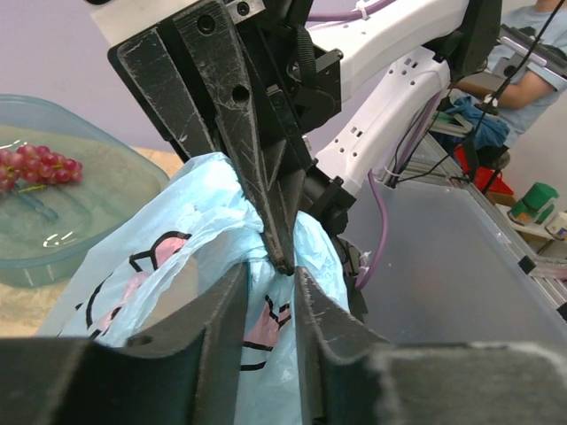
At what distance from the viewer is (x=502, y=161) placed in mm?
1627

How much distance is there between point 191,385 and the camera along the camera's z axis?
6.7 cm

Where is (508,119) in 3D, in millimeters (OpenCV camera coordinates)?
(884, -385, 1380)

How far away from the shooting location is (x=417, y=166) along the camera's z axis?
92.6 centimetres

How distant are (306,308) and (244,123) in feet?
0.288

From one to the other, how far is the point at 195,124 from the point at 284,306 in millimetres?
90

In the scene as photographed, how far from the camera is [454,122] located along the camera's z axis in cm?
128.6

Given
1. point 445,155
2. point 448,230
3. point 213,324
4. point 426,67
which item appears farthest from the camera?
point 445,155

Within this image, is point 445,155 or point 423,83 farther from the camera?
point 445,155

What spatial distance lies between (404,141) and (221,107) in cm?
65.8

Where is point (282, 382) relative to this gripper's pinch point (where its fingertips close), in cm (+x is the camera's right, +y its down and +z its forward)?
(0.5, 4.8, 0.0)

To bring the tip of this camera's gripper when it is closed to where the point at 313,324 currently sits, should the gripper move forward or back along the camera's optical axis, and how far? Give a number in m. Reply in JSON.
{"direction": "back", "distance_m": 0.059}

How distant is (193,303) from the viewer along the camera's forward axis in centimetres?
10.2

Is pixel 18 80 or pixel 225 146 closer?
pixel 225 146

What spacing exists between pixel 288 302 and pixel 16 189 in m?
0.507

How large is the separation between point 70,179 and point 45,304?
22.4 cm

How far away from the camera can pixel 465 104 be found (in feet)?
4.338

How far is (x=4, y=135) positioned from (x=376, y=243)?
639mm

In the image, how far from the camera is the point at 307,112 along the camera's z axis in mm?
286

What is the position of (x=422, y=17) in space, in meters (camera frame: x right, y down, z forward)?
(0.131, -0.195, 0.336)

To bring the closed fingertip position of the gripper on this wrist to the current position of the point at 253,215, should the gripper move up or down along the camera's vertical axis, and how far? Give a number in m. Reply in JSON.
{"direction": "up", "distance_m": 0.024}

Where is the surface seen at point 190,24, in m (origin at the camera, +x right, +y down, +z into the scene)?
(-0.042, -0.082, 0.147)

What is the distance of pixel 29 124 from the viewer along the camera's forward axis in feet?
1.803

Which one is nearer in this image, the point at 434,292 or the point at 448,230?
the point at 434,292

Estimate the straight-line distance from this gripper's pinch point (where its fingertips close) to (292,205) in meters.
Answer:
0.042

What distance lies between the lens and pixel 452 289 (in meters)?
0.582

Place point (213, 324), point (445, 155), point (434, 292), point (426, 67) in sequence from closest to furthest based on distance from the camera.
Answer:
point (213, 324) → point (426, 67) → point (434, 292) → point (445, 155)
